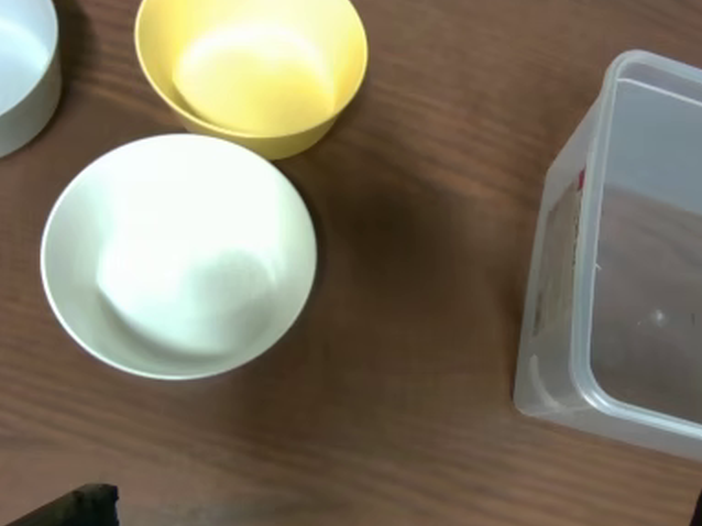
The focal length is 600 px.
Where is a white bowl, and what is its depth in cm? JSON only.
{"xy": [178, 239], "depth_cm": 31.3}
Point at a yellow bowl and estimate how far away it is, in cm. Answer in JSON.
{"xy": [252, 43], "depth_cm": 36.0}
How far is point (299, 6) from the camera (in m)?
0.347
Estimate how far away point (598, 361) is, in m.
0.350
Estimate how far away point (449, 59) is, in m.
0.391
